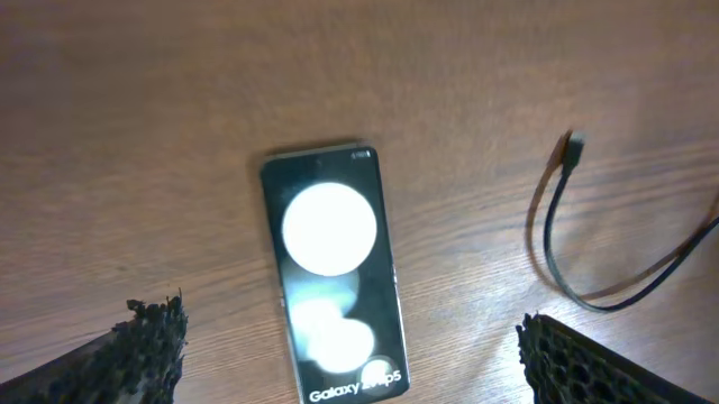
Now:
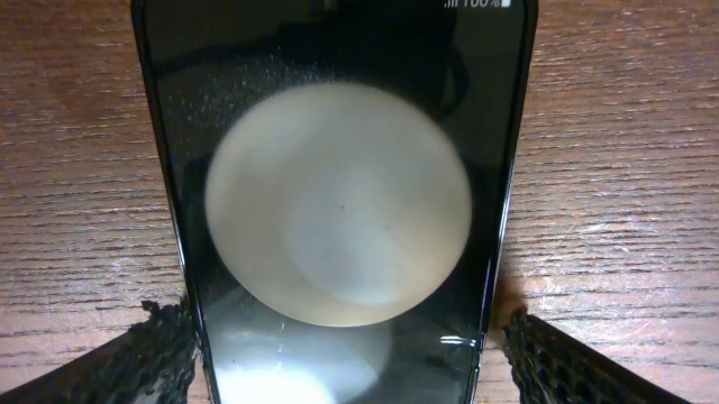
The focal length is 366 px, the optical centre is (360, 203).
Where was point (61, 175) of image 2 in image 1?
[241, 200]
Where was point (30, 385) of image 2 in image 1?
on the gripper
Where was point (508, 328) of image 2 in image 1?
on the gripper
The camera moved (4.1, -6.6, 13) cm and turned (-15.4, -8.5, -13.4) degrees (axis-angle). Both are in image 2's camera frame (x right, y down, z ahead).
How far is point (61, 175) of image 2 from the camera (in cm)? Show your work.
Match in image 1: (241, 200)
Lens distortion: small
With the camera's turn undone = (241, 200) rotated by (15.4, 8.5, 13.4) degrees = (310, 80)
Shift in x = 310 - 61 = 249 px
Pixels from centre = 310 - 360 = -50 px
Depth = (focal length · move right - pixels from centre · move ahead) / shift = (366 · 4.1 - (-50) · 13) / 249 = (1500.6 - (-650)) / 249 = 2150.6 / 249 = 8.6 cm
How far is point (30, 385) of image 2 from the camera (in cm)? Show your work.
Match in image 1: it moves with the camera, so can't triangulate
Depth ≈ 5.7 cm
